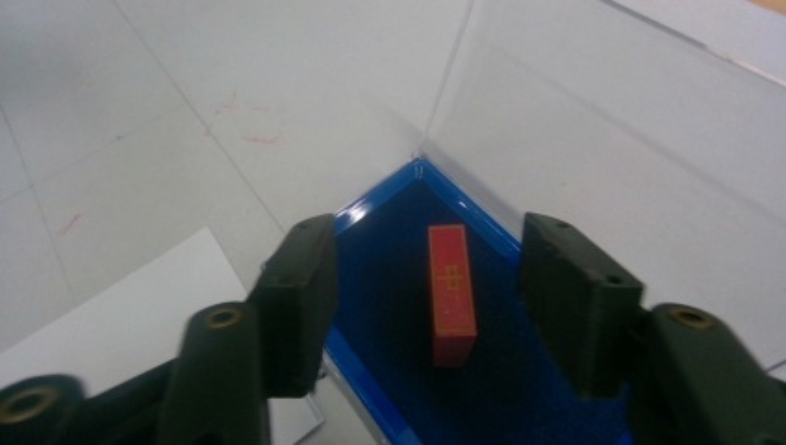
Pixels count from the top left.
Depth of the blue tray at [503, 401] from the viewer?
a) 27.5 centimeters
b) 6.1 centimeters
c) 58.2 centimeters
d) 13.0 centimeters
d)
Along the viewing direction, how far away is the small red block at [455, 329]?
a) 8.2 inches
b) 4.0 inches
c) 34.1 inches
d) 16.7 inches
b)
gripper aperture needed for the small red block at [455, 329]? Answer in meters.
0.010 meters
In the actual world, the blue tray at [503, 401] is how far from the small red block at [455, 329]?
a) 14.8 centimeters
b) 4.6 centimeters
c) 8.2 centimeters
b)
